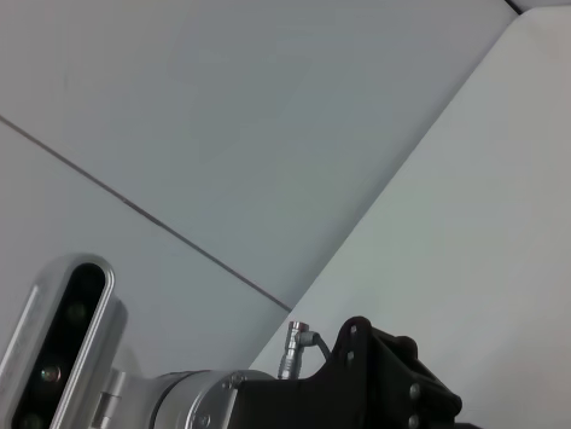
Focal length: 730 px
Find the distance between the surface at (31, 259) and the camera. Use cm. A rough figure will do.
It's roughly 70 cm from the lens.
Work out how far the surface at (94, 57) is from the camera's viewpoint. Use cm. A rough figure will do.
The camera is 67 cm from the surface at (94, 57).
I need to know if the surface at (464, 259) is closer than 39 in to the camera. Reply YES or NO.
YES
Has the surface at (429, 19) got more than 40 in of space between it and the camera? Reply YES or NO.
NO
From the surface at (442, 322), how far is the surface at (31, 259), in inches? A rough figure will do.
About 15 in apart.
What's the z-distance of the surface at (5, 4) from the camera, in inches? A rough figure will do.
25 in or so.
